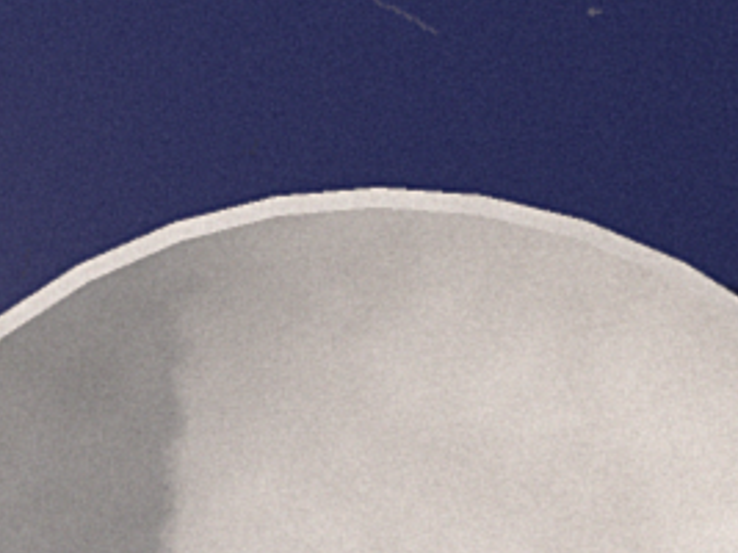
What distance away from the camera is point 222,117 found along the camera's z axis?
0.265 m

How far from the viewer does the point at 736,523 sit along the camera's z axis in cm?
21.6

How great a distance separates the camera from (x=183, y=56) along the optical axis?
0.883 ft

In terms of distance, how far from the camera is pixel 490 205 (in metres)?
0.204

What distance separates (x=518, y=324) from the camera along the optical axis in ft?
0.716

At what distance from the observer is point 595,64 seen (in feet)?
0.872

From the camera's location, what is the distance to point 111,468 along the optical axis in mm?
224
